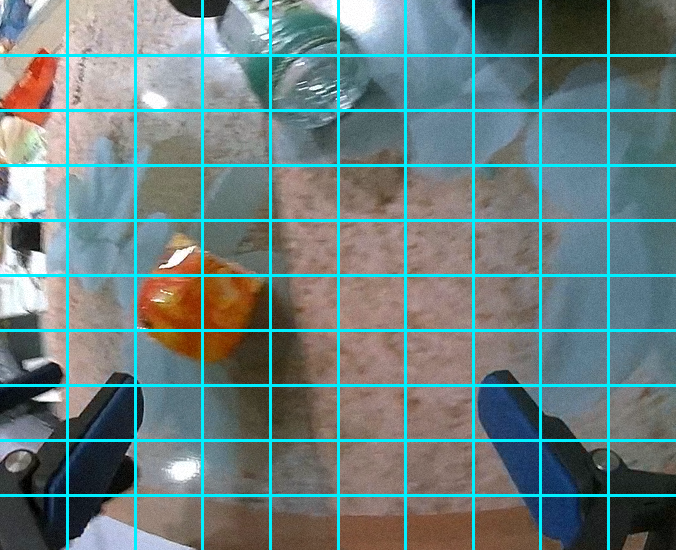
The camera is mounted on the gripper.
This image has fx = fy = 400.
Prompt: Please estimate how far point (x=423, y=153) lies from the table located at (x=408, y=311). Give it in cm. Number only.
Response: 8.5

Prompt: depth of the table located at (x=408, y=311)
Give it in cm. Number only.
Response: 20.8

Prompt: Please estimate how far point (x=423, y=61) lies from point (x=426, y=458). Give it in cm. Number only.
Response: 22.4

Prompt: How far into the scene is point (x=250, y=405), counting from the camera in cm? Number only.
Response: 24.5

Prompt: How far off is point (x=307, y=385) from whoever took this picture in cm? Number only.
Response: 23.0

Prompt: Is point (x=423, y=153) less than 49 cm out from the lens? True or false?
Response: true

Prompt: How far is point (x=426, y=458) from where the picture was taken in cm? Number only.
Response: 20.0

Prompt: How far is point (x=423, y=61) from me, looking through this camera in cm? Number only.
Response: 20.7

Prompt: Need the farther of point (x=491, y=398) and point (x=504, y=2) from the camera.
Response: point (x=504, y=2)

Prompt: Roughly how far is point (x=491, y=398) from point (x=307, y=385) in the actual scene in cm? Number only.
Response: 14.1

